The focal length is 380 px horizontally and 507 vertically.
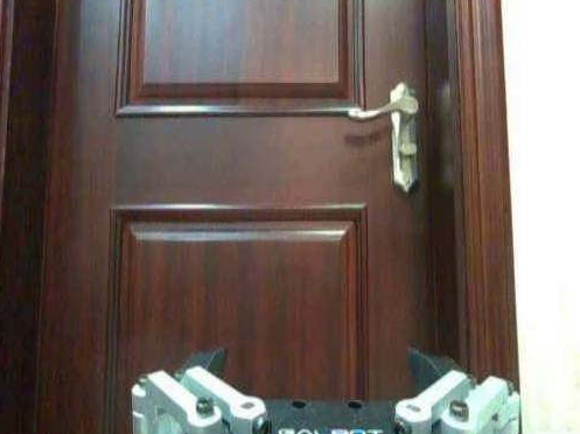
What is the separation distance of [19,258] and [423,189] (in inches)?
25.86

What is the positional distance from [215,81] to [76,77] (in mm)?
247

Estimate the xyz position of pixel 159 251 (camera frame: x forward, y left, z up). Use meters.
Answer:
(0.652, 0.223, -0.044)

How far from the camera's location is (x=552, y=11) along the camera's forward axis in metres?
0.561

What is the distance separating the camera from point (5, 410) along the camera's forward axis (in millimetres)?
557

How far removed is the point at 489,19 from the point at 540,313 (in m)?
0.337

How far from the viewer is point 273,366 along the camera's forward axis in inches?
24.75

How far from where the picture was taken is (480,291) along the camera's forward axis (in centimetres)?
53.1

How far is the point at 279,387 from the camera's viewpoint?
24.54 inches

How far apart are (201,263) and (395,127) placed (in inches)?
14.78

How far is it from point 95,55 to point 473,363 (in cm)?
73.1

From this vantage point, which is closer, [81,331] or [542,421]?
[542,421]

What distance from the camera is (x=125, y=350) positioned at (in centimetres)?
63.2

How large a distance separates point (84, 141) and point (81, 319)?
23.0cm

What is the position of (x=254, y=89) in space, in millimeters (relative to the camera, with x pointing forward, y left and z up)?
(681, 62, 170)

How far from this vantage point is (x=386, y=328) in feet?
2.069

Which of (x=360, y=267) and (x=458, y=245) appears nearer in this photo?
(x=458, y=245)

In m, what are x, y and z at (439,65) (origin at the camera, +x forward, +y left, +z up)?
(0.631, -0.249, 0.189)

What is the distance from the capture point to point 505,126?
550 millimetres

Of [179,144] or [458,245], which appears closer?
[458,245]

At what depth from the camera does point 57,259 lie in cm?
65.0
